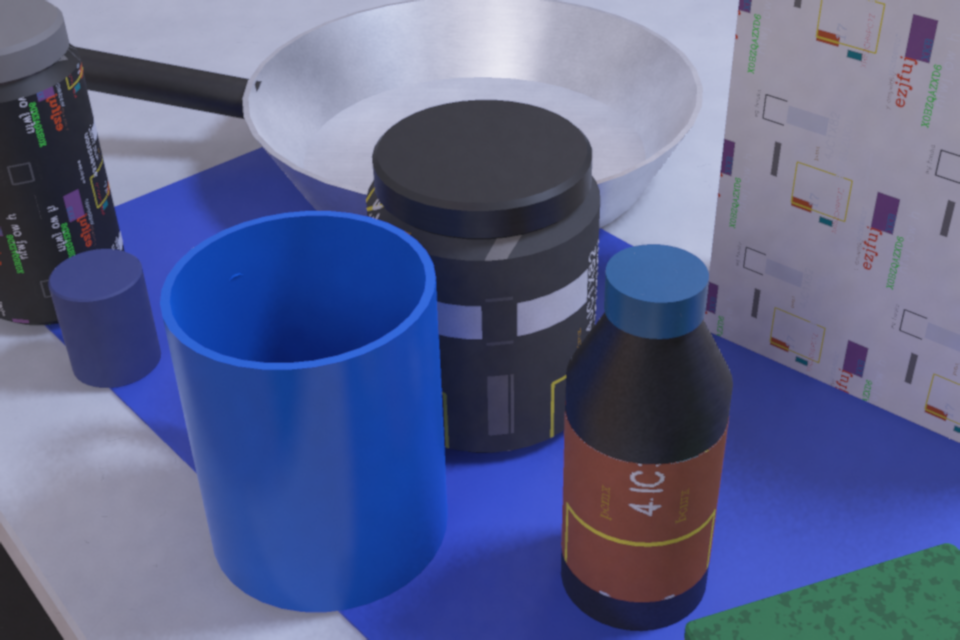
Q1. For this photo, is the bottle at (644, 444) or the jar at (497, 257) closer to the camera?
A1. The bottle

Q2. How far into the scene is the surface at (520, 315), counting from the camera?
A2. 446mm

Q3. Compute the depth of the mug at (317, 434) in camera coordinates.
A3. 380mm

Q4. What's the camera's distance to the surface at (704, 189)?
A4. 652mm

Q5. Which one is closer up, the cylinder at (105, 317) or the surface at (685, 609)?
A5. The surface at (685, 609)

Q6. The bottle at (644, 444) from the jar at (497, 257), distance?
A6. 95mm

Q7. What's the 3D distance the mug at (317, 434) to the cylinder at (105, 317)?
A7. 167mm

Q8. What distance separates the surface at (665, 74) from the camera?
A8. 682mm

